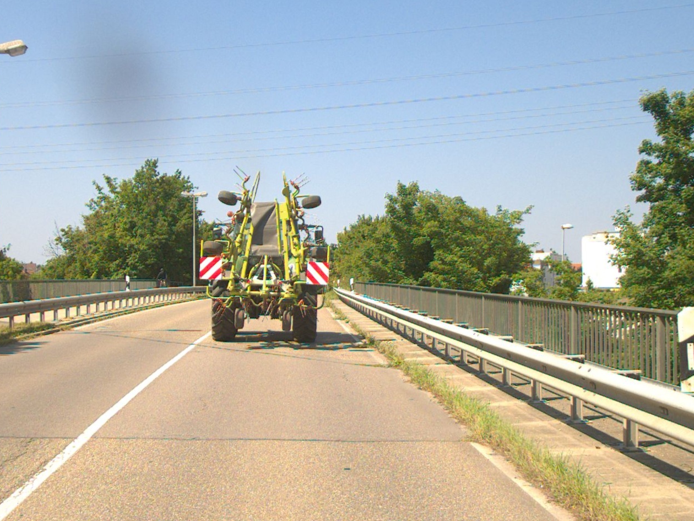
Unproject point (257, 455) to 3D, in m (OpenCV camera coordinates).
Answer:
(-0.76, 1.58, 7.52)

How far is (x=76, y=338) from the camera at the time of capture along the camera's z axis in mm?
19630

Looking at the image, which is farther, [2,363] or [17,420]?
[2,363]

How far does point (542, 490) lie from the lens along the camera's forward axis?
254 inches

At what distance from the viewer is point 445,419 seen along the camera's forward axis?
9387 mm

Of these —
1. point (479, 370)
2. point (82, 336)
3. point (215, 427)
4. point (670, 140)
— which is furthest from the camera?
point (670, 140)

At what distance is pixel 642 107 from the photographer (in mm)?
35303

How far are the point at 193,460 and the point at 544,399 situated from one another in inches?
175

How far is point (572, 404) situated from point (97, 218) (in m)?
60.0

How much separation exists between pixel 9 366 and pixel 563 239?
3538 cm

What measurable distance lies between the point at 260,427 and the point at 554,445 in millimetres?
2819

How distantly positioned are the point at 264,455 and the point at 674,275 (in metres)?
31.8

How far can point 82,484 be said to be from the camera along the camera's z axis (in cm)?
637

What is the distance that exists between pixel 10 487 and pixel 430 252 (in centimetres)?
3972

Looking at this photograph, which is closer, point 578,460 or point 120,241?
point 578,460

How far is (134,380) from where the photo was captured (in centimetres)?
1224

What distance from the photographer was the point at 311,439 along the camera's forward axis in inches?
327

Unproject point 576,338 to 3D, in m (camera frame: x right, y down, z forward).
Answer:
(2.94, 0.95, 11.67)

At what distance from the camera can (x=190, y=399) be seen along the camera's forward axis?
10473 millimetres

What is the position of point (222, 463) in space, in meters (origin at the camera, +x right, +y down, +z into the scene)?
(-1.02, 1.59, 7.24)

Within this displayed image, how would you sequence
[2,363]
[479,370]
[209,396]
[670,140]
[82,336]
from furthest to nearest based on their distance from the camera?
[670,140]
[82,336]
[2,363]
[479,370]
[209,396]

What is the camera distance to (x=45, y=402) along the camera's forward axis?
33.3 ft

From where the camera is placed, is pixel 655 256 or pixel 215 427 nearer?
pixel 215 427
